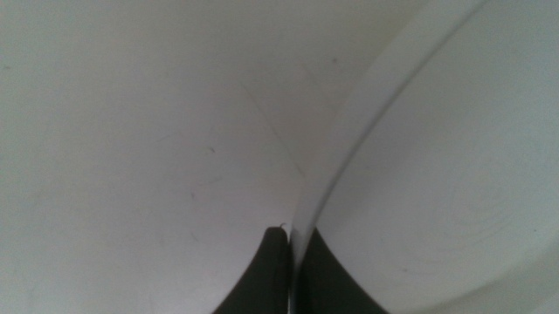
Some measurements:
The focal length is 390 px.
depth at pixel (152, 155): 13.8 centimetres
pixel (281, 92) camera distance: 14.1 centimetres
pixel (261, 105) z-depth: 14.2 centimetres
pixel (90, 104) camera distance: 12.7 centimetres
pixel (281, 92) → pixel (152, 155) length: 5.0 centimetres
